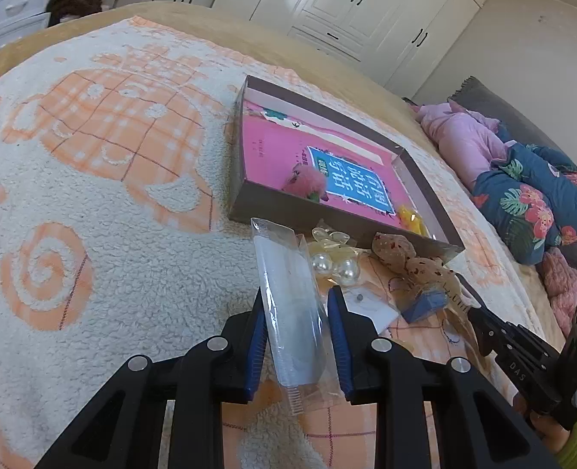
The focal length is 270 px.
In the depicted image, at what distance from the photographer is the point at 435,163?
707 millimetres

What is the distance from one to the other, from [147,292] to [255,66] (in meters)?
0.507

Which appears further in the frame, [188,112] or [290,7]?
[290,7]

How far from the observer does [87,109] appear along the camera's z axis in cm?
18.2

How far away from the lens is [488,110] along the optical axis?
1.402 metres

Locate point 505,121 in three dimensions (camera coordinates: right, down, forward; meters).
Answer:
(1.528, -0.797, 1.270)

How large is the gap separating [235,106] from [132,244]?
0.730ft

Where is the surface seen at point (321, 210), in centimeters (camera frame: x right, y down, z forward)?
(2.5, -1.8, 19.7)

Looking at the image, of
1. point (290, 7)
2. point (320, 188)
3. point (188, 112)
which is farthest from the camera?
point (290, 7)

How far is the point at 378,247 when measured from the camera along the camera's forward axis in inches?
8.84

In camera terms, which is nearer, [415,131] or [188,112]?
[188,112]

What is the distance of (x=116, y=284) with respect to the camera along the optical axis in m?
0.117

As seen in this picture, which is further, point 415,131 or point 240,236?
point 415,131

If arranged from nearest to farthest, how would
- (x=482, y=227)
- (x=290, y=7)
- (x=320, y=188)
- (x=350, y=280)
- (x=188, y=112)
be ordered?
(x=350, y=280) → (x=320, y=188) → (x=188, y=112) → (x=482, y=227) → (x=290, y=7)

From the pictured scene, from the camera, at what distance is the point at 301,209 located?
19.4cm

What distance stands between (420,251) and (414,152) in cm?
47.0

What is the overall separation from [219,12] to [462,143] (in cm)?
139.0

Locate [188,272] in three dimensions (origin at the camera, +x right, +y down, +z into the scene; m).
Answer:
(-0.058, 0.022, 0.146)

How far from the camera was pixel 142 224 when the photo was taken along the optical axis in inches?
5.88

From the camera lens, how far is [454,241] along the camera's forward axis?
0.315 m

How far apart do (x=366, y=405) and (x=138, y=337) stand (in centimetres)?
14.1

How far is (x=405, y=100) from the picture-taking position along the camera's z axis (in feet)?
7.043

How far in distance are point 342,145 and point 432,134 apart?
889 millimetres
